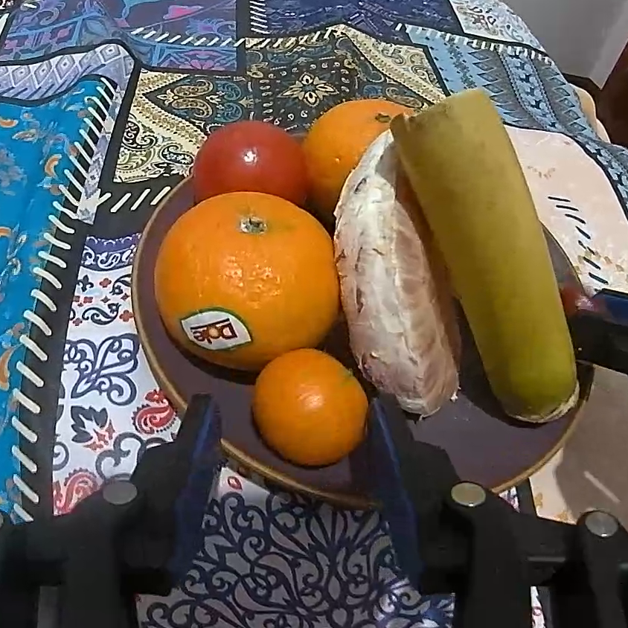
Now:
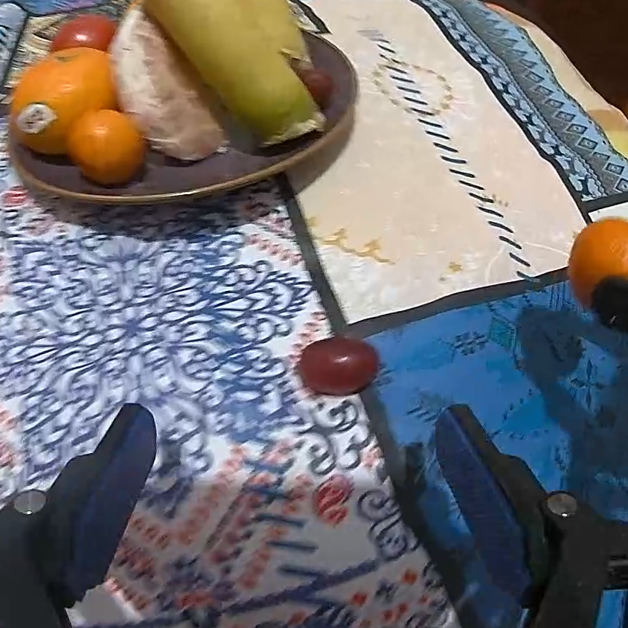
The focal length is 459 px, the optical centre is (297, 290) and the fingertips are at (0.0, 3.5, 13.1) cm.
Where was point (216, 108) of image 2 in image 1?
[459, 346]
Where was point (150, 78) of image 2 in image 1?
[412, 315]
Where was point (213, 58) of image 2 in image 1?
[503, 306]
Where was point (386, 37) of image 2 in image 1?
[579, 213]
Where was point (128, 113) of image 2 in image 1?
[365, 360]
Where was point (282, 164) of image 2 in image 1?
[546, 456]
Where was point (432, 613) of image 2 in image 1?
out of view
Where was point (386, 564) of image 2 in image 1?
out of view
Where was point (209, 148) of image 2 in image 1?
[445, 403]
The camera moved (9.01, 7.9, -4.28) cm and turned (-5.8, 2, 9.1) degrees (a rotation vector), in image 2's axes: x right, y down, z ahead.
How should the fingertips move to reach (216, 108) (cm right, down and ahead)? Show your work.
In image 1: (459, 346)
Lens distortion: large, but it mostly cancels out here
With the camera's turn undone = (459, 346) rotated by (5.8, -2, -9.1) degrees = (444, 274)
Shift in x = 444 − 216 = 228 px
Pixels from centre = 444 − 297 = 147 px
Depth = (focal length × move right − pixels from centre × move ahead) ÷ shift = (459 × 9.01 − 147 × (-4.28)) ÷ 228 = (4135.59 − (-629.16)) ÷ 228 = 4764.75 ÷ 228 = 20.9 cm
Right of the camera ≈ -4.0 cm
Down from the camera ≈ -8.9 cm
Offset = (right, down, depth) − fingertips = (-4.0, -8.9, 20.9) − (0.0, 3.5, 13.1) = (-4.0, -12.4, 7.8) cm
Would the fingertips close on that exact spot? no
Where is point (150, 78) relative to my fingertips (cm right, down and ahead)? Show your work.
In image 1: (412, 315)
Lens distortion: too large to triangulate
Depth by eye ≈ 17.4 cm
Right of the camera ≈ -6.3 cm
Down from the camera ≈ -9.1 cm
Offset = (right, down, depth) − fingertips = (-6.3, -9.1, 17.4) − (0.0, 3.5, 13.1) = (-6.3, -12.6, 4.3) cm
Would the fingertips close on that exact spot? no
